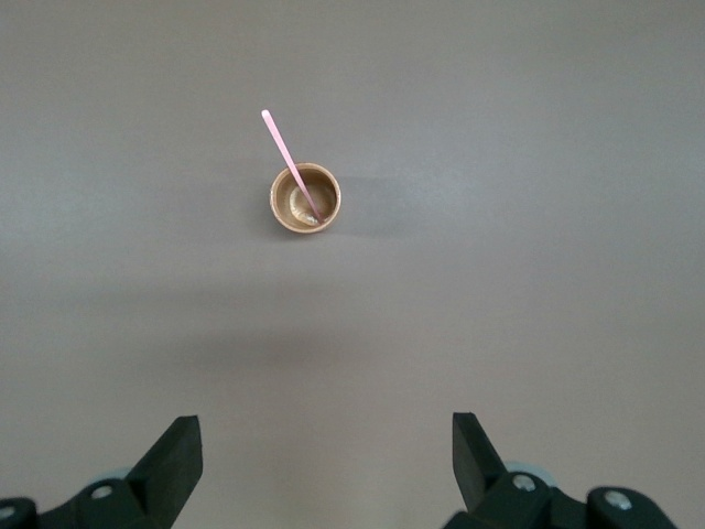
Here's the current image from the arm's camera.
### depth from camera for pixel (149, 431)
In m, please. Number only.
0.644

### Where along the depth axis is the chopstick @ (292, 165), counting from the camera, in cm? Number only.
47.3

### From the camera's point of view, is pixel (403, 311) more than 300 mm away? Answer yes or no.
yes

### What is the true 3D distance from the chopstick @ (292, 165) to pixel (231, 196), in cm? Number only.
17.4

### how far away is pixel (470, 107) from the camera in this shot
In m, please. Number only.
0.598

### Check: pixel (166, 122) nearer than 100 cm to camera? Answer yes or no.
yes

